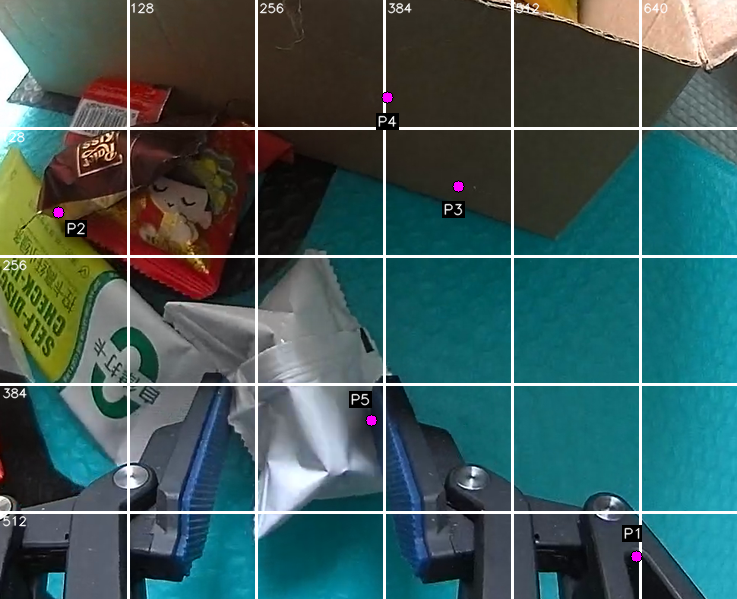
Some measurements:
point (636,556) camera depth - 0.061 metres
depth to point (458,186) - 0.139 metres
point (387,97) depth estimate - 0.107 metres
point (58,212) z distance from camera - 0.110 metres
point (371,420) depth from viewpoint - 0.110 metres
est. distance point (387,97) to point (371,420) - 0.078 metres
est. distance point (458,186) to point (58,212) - 0.120 metres
